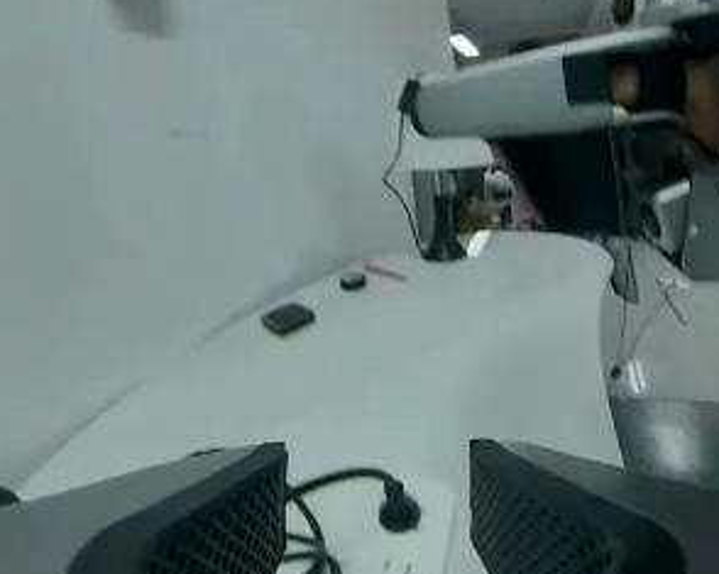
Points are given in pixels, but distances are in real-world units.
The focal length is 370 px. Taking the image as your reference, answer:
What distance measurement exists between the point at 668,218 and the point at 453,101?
103 millimetres

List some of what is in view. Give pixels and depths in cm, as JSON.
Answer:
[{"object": "plug", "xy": [394, 501], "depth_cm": 23.5}]

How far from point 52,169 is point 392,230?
0.945 metres

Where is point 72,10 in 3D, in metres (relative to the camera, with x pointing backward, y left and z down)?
(-0.314, 0.354, -0.325)

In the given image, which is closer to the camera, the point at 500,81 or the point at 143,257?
the point at 500,81

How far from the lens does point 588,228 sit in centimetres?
16.4

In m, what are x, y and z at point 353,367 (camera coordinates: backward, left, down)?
(-0.435, 0.008, 0.096)

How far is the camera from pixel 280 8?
2.055 feet

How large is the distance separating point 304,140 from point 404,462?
0.659 meters

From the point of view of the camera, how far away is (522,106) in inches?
4.58

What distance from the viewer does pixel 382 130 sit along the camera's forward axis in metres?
1.068

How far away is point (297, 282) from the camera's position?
0.756m

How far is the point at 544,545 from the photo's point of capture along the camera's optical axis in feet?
0.208

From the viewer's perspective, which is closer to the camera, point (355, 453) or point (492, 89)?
point (492, 89)

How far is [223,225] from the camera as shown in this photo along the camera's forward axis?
1.904 ft

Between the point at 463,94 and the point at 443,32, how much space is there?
1985 mm

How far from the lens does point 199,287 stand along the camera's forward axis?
547 millimetres
